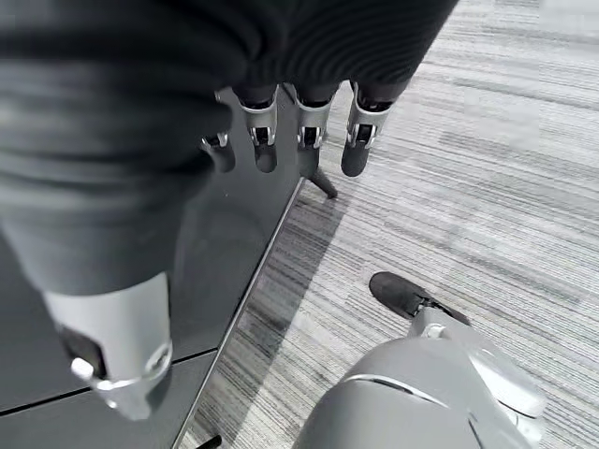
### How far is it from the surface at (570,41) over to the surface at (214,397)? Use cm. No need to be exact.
103 cm

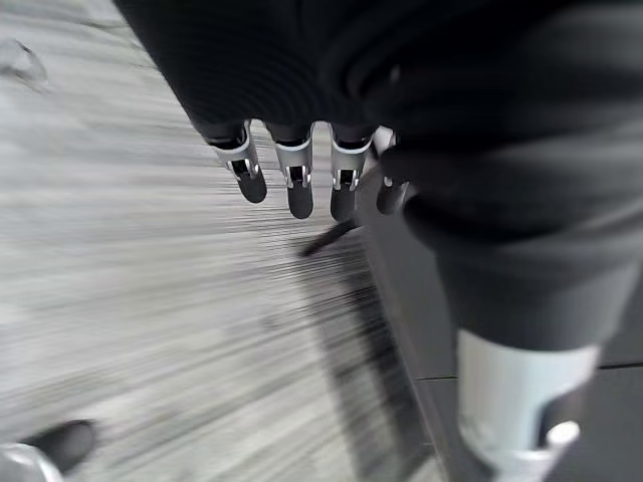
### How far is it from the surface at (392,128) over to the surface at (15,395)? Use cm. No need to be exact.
60 cm

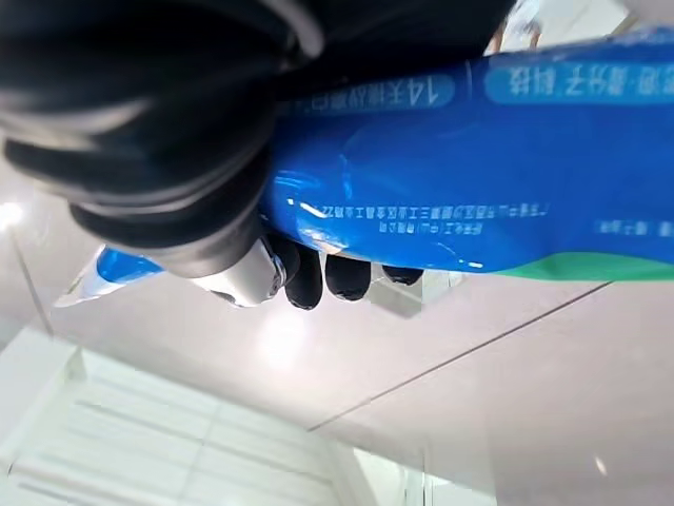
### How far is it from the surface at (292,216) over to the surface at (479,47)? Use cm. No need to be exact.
5 cm

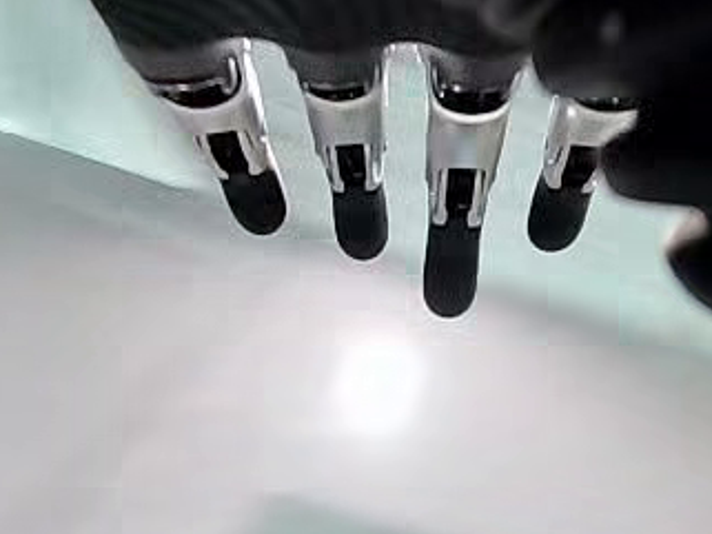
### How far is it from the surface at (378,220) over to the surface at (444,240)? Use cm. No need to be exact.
3 cm

